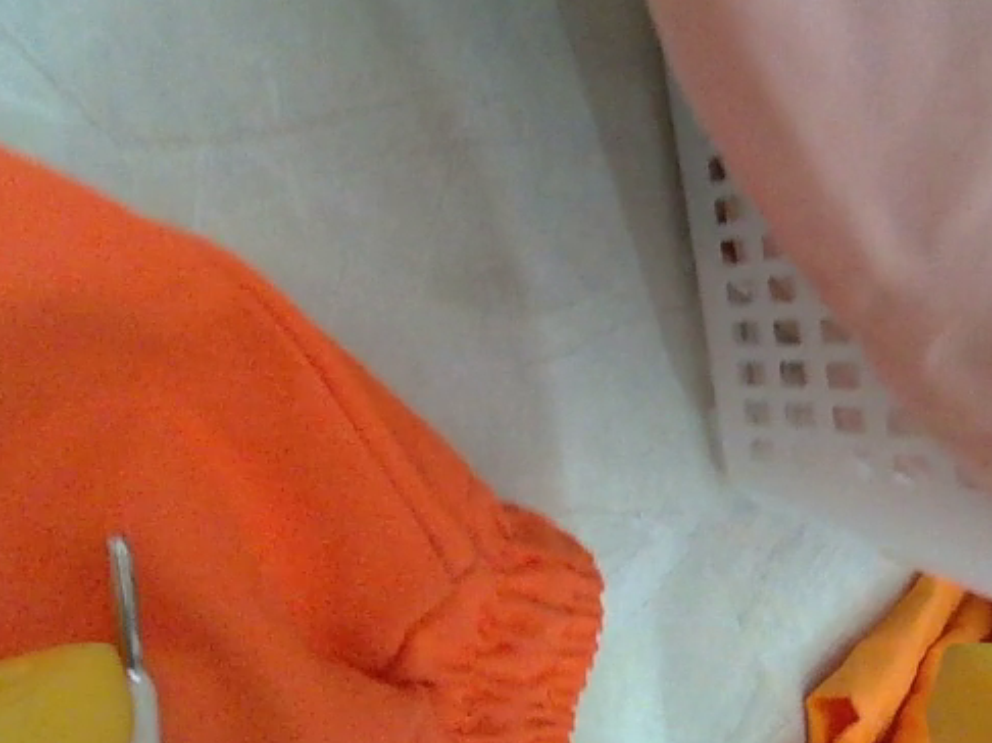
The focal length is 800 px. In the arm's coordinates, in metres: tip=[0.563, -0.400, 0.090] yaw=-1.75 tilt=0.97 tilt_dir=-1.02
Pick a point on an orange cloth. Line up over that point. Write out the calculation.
Orange cloth: at (374, 635)
Going straight down, the gripper lands at: (301, 637)
Offset right in the picture ~ 0.013 m
Offset up in the picture ~ -0.001 m
Picture right, in the arm's axes = (cos(yaw), sin(yaw)) = (cos(-1.75), sin(-1.75)) = (-0.178, -0.984)
Picture up, in the arm's axes = (-sin(yaw), cos(yaw)) = (0.984, -0.178)
Move = offset right * picture right + offset up * picture up = 0.013 * (-0.178, -0.984) + (-0.001) * (0.984, -0.178) = (-0.003, -0.013) m
New position = tip + move = (0.563, -0.400) + (-0.003, -0.013) = (0.560, -0.413) m
Distance to move = sqrt((-0.003)**2 + (-0.013)**2) = 0.013 m
Already lined up (within 0.02 m)? 0.013 < 0.02, so yes
